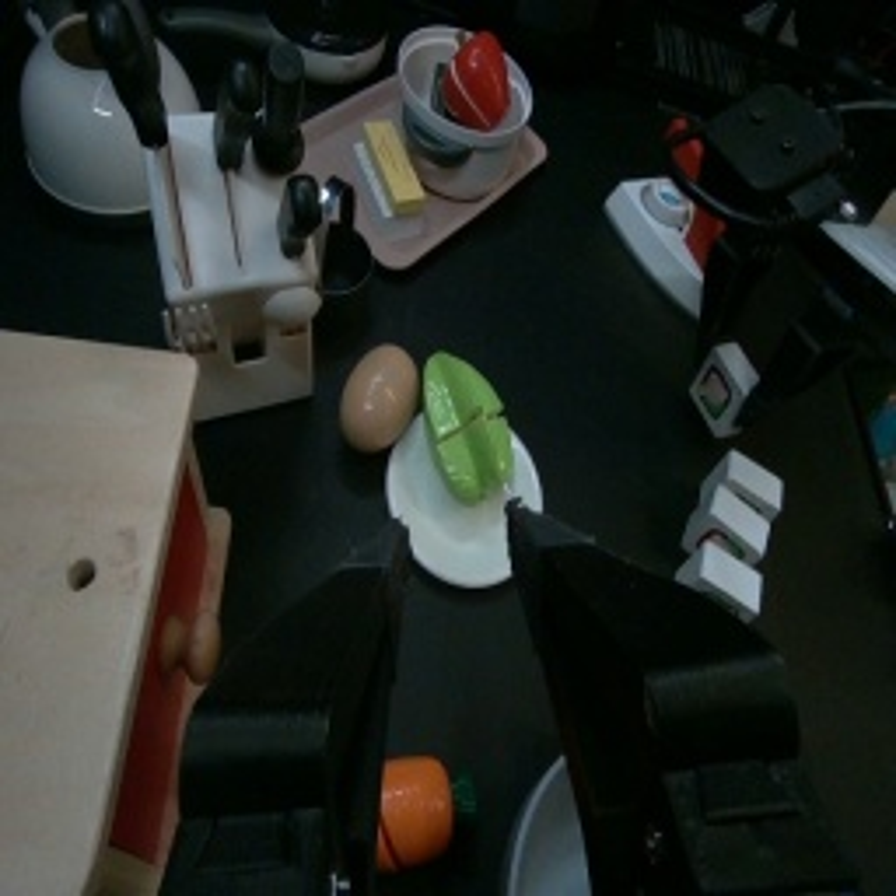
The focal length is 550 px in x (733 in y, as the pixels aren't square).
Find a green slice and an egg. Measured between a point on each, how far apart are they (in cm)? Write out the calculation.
Green slice: at (467, 439), depth ≈ 35.6 cm
Egg: at (376, 397), depth ≈ 35.3 cm
Difference in the image plane ≈ 6.2 cm
Depth difference = 35.6 - 35.3 = 0.3 cm
Total distance = √(difference in the image plane² + depth difference²) = √(6.2² + 0.3²) = 6.2 cm
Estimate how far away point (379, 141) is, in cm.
47.4
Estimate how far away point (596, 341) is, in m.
0.47
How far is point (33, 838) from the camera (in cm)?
16.3
